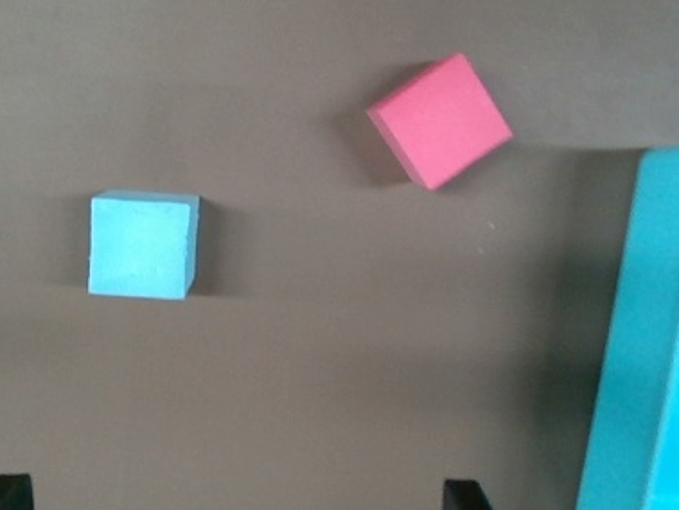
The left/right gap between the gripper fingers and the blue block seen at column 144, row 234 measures 7.6 cm left.
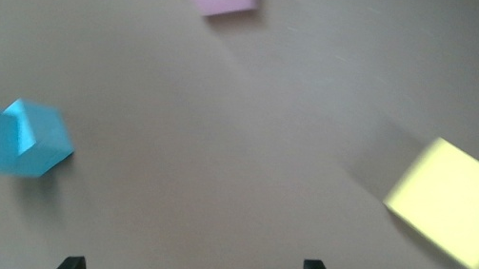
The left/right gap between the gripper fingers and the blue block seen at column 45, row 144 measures 18.1 cm left.
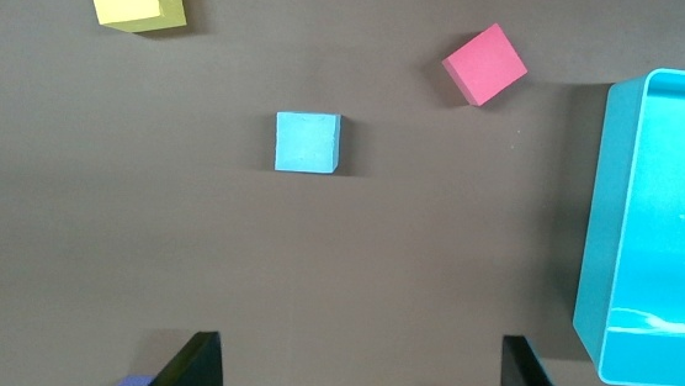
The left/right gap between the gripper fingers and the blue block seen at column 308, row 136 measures 7.7 cm left.
